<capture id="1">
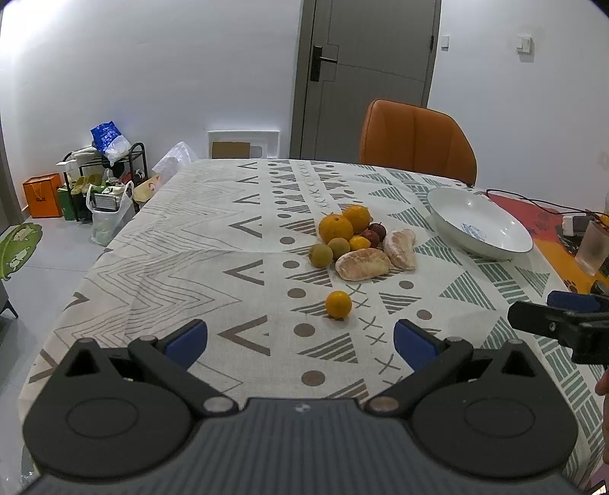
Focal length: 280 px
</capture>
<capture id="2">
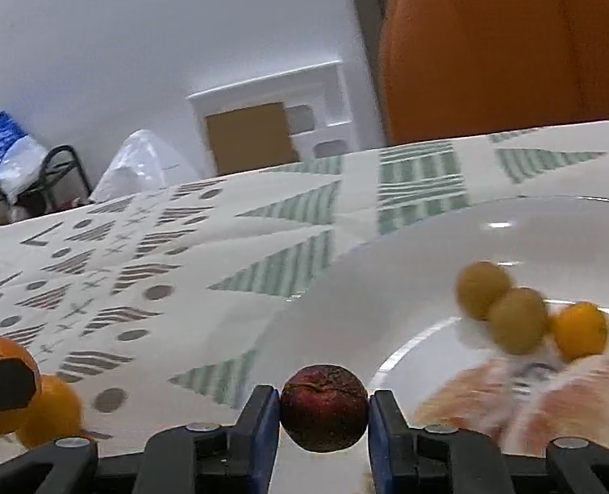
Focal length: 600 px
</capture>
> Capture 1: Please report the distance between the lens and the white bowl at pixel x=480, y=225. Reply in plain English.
The white bowl at pixel x=480, y=225 is at a depth of 0.443 metres.
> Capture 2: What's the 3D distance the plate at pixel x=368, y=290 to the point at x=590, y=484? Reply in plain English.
distance from the plate at pixel x=368, y=290 to the point at x=590, y=484 is roughly 0.197 metres
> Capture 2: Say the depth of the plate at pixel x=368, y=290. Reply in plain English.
The z-distance from the camera to the plate at pixel x=368, y=290 is 0.268 metres.
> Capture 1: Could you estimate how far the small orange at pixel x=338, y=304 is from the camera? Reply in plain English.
The small orange at pixel x=338, y=304 sits 0.252 metres from the camera.
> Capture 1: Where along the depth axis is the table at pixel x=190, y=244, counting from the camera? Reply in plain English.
From where the picture was taken, the table at pixel x=190, y=244 is about 0.328 metres away.
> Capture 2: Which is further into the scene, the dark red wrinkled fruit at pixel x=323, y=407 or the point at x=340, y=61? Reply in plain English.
Of the dark red wrinkled fruit at pixel x=323, y=407 and the point at x=340, y=61, the more distant from the viewpoint is the point at x=340, y=61.
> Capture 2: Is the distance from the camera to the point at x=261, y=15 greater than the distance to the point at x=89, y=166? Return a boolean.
false
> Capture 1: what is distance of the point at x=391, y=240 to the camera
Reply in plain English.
In camera coordinates, the point at x=391, y=240 has a depth of 0.343 metres.
